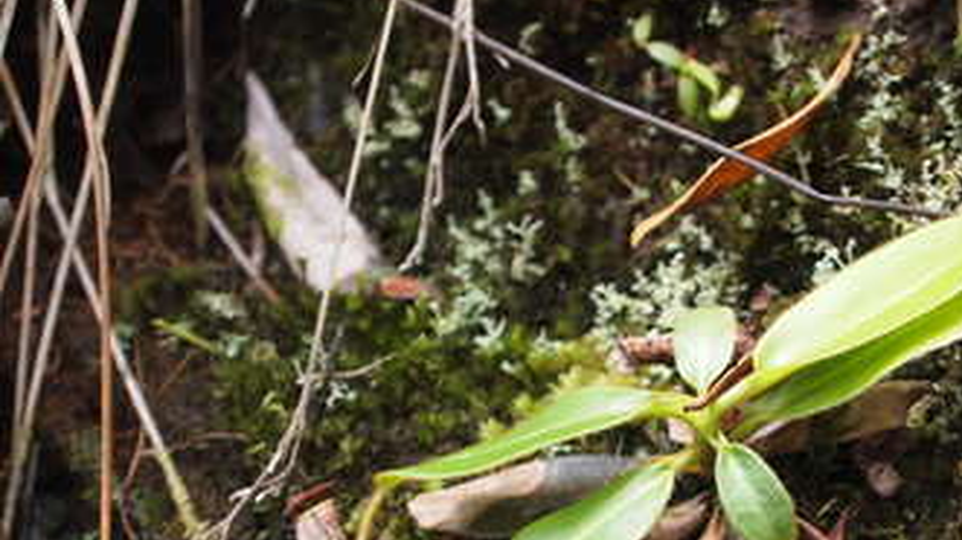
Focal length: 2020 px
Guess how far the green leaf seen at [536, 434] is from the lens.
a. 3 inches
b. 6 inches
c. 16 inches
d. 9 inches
c

